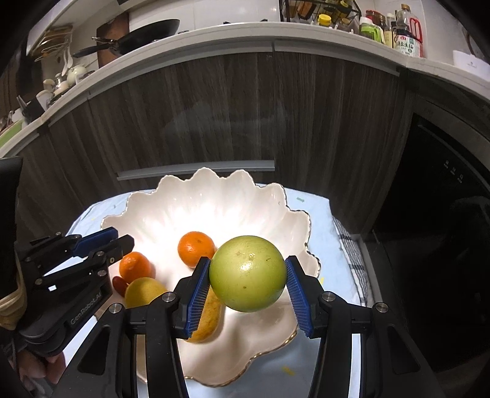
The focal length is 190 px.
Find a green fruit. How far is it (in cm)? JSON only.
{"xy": [247, 273], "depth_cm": 9.1}
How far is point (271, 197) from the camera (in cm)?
24.9
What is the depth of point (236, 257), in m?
0.096
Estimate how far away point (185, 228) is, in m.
0.285
